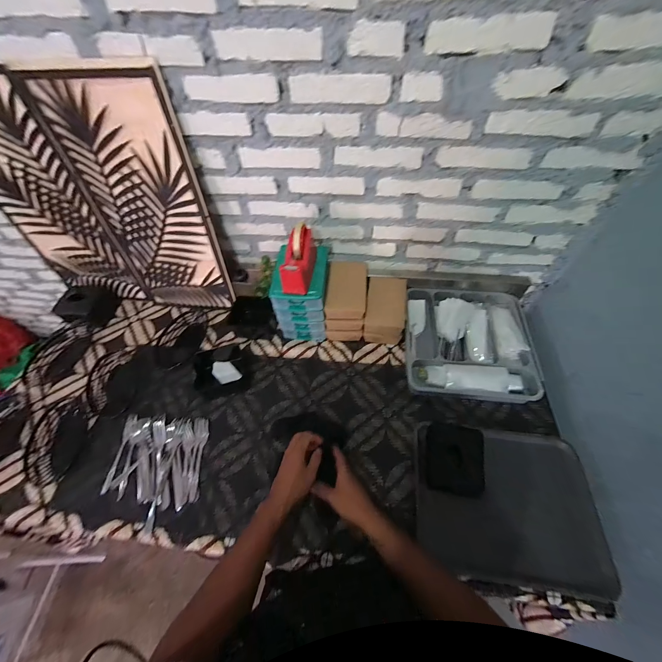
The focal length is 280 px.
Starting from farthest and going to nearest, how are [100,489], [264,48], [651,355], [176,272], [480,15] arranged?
[176,272], [100,489], [651,355], [264,48], [480,15]

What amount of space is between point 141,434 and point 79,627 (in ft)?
4.27

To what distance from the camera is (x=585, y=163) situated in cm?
59.2

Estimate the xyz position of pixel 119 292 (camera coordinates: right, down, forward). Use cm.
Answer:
(-73.2, -13.2, 96.5)

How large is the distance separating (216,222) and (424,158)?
1.908ft

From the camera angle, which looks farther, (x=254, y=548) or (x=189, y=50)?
(x=189, y=50)

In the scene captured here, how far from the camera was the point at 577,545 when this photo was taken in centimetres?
56.4

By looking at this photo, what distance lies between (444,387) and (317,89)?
2.360 feet

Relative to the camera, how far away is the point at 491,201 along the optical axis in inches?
26.70

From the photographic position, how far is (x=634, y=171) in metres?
0.59

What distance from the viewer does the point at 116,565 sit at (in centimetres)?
134.3

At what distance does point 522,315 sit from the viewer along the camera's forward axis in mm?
833

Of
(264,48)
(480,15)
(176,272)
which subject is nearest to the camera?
(480,15)

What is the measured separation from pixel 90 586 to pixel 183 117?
1918 mm

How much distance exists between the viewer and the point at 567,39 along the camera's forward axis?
17.73 inches

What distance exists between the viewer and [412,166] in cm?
63.5

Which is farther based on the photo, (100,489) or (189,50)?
(100,489)

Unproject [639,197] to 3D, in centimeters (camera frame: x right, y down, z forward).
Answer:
(70.1, -30.4, 63.3)

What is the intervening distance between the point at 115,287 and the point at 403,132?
1001 mm

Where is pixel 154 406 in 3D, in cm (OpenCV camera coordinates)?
(-49.6, 21.2, 78.2)

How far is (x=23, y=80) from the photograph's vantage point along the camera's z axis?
56.5cm

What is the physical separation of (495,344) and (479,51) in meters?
0.63

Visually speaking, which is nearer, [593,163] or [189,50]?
[189,50]
